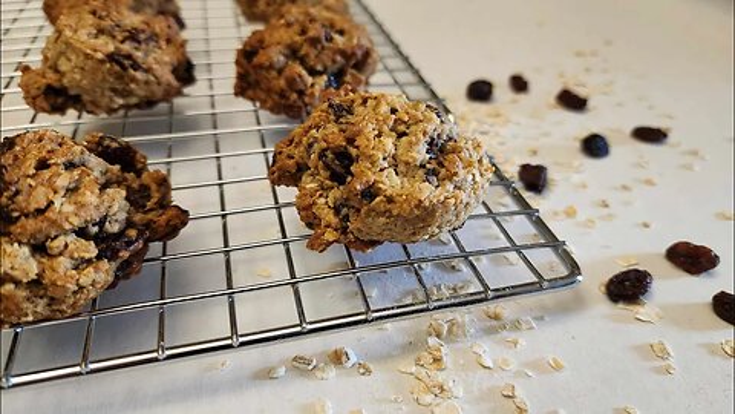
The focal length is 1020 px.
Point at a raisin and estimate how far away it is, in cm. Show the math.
Position in the image: (692, 256)
Edge pixels: (666, 252), (718, 262)
Size in pixels = sqrt((718 - 666)**2 + (262 - 252)**2) = 53 px
Physical size ~ 1.5 cm
Depth = focal length * physical size / size in pixels = 1020 * 1.5 / 53 = 28.9 cm
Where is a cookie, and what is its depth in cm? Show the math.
Position in the image: (380, 172)
Edge pixels: (270, 169), (490, 175)
Size in pixels = sqrt((490 - 270)**2 + (175 - 169)**2) = 220 px
Physical size ~ 5.5 cm
Depth = focal length * physical size / size in pixels = 1020 * 5.5 / 220 = 25.5 cm
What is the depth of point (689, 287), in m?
0.29
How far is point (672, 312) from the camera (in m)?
0.28
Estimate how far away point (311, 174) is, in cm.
26.2
